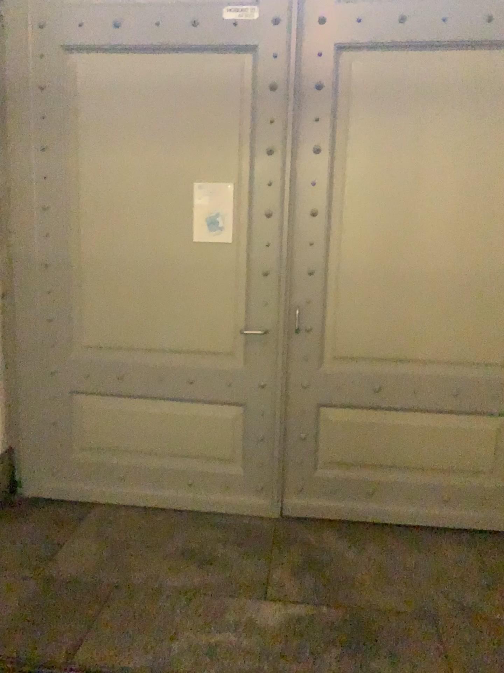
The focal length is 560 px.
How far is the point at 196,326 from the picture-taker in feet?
9.99

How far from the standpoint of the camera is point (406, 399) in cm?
301

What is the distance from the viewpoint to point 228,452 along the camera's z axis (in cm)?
312

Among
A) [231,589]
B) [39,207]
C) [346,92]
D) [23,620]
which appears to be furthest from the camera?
[39,207]

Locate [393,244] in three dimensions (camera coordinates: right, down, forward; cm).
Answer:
(74, -43, 290)

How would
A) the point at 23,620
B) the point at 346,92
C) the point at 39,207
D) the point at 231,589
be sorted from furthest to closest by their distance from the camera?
the point at 39,207 > the point at 346,92 > the point at 231,589 > the point at 23,620

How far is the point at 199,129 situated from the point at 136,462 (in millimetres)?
1855

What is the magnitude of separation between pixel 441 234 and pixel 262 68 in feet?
4.01

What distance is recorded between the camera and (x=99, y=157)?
2975 millimetres

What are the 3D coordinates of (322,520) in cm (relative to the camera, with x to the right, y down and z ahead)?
(40, 106, 311)

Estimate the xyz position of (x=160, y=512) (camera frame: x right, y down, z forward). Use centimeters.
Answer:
(-51, 103, 318)

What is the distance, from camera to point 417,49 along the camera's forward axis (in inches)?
108

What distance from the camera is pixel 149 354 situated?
310cm

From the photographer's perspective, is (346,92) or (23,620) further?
(346,92)

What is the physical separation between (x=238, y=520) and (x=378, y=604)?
2.99ft

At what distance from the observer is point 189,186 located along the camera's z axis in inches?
116

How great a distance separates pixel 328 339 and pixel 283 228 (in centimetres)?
63

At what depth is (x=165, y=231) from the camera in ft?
9.82

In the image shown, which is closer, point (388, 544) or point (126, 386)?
point (388, 544)

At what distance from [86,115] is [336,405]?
2.02m

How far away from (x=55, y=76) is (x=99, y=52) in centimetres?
27

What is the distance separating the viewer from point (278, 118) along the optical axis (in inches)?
112

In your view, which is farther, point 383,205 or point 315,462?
point 315,462
